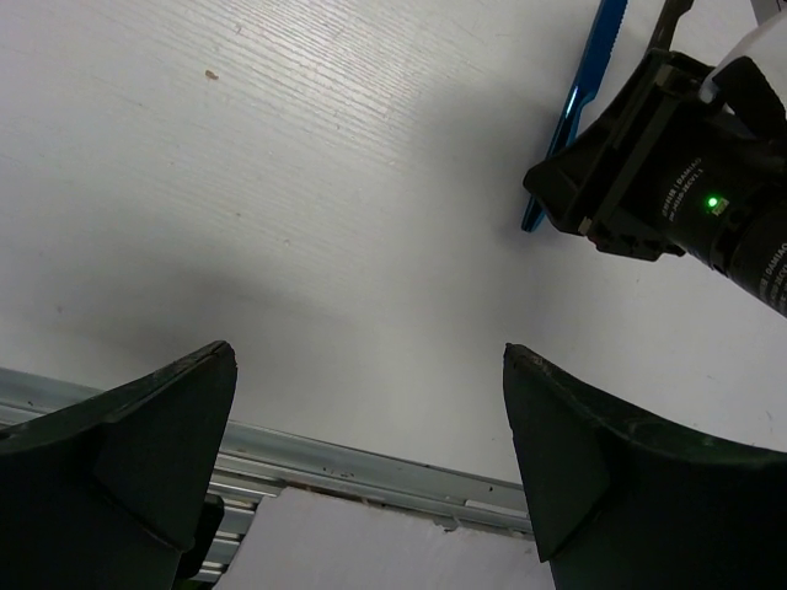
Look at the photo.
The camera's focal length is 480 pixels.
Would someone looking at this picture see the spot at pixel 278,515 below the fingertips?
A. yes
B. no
A. yes
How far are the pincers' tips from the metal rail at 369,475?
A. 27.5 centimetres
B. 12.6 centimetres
A. 27.5 centimetres
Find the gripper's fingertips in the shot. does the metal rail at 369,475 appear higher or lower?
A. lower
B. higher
A. lower
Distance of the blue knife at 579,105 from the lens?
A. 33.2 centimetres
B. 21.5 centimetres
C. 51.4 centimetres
A. 33.2 centimetres
